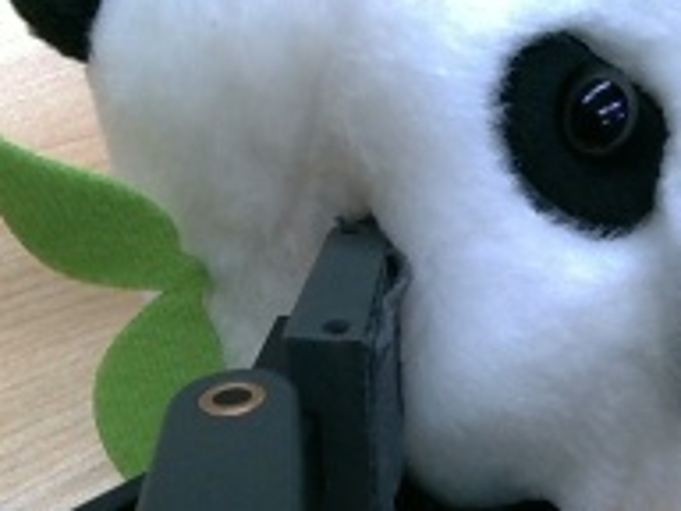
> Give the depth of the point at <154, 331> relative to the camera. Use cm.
About 13.8cm
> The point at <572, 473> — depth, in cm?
About 9.0cm
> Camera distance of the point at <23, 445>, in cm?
About 14.6cm
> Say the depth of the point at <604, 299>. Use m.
About 0.085m
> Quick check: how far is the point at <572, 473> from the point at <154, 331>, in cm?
About 7.7cm
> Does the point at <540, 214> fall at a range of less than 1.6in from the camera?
No
